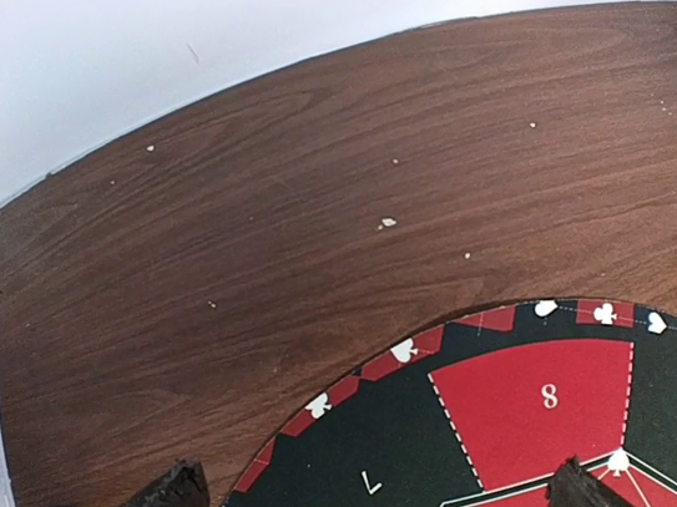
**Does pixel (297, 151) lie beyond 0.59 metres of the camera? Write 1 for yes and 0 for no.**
0

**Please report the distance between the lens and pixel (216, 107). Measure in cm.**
33

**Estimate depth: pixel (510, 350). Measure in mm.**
226

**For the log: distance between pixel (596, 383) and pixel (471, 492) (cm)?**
10

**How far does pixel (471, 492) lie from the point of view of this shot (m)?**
0.20

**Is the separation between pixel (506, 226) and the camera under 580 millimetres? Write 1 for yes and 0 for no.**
1

